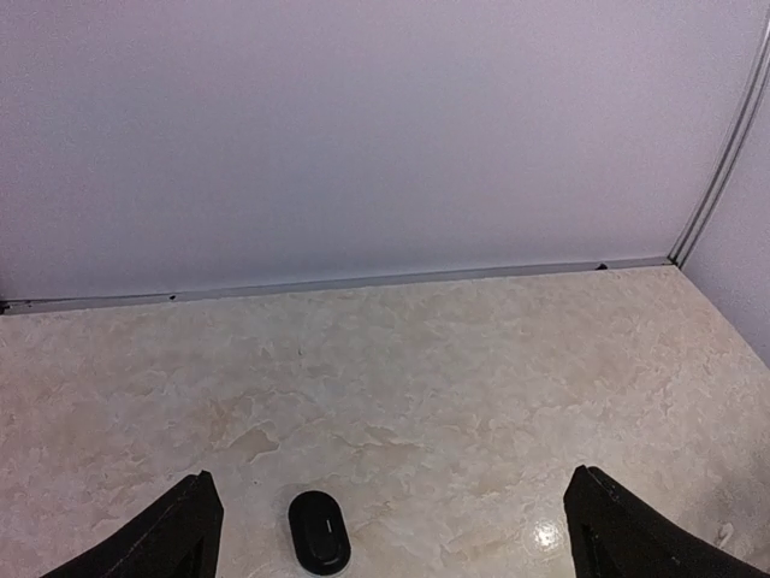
Q: Give the vertical distance between the gripper's pointing direction and the pod located at x=318, y=531 in the hand-mounted camera view. I need it in inches.
A: 7.2 in down.
Q: Should the TCP slide left or right to align with the pod located at x=318, y=531?
A: Left.
Q: Would the pod located at x=318, y=531 remain out ahead of the end effector after it moves 7 in forward? (Y/N)
A: N.
